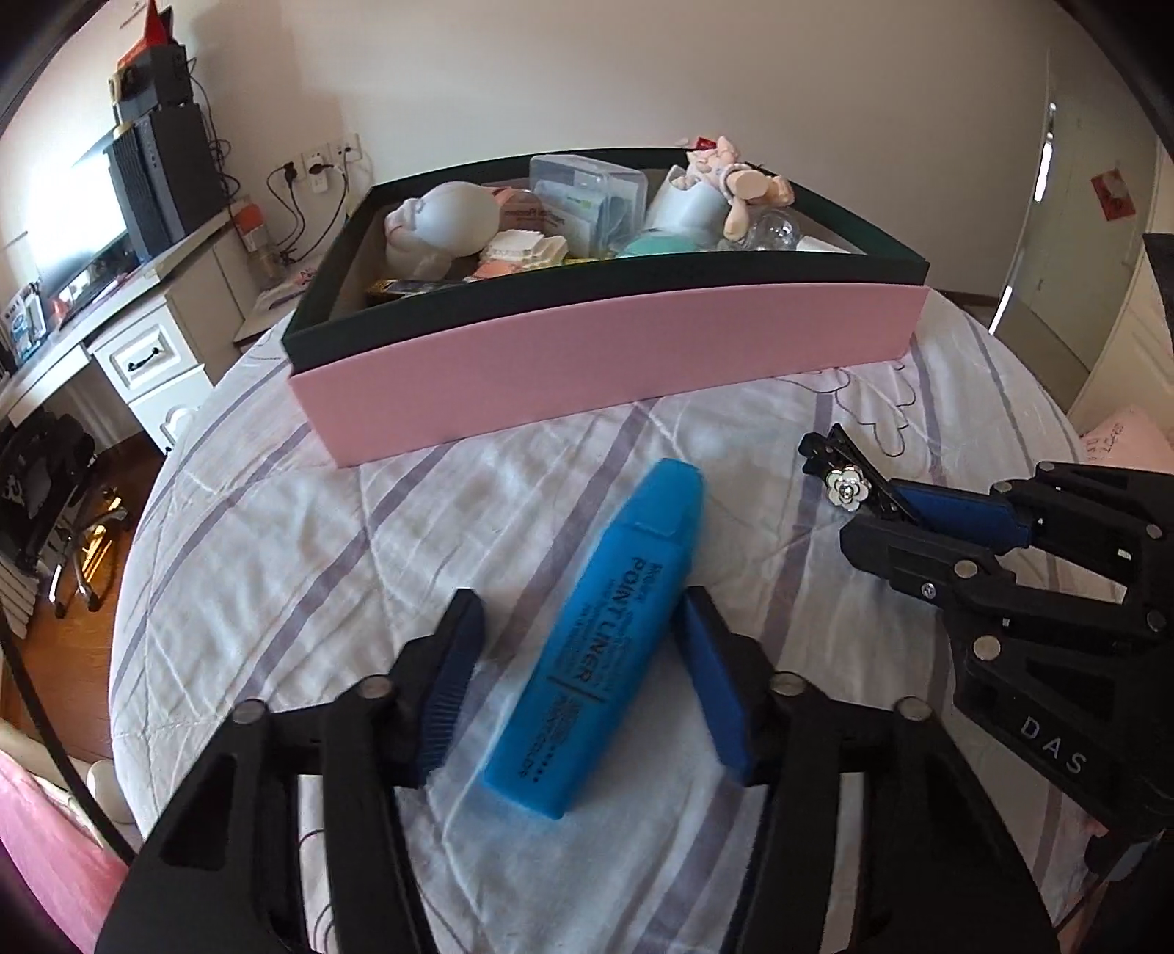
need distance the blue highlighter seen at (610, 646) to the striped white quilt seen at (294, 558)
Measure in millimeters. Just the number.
106

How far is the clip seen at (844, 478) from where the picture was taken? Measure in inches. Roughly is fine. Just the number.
5

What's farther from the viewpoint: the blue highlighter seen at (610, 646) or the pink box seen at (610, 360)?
pink box

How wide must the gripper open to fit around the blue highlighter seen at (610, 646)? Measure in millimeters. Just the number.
24

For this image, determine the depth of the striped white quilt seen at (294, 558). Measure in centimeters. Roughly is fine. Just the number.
13

